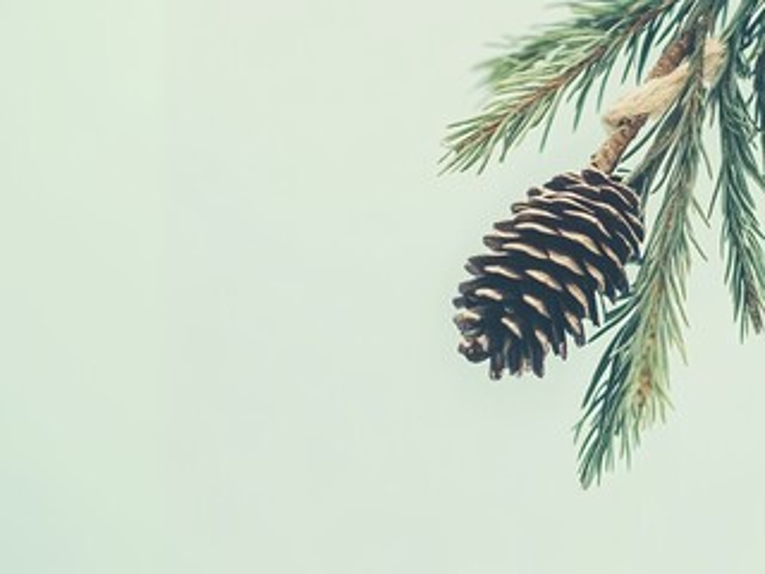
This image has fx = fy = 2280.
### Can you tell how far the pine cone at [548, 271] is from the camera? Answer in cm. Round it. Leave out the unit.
65

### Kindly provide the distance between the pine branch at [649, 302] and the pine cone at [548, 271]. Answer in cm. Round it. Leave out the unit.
4

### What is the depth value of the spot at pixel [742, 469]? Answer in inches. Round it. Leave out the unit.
27

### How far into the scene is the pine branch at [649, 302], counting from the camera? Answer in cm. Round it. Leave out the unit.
67

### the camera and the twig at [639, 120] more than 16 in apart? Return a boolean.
true

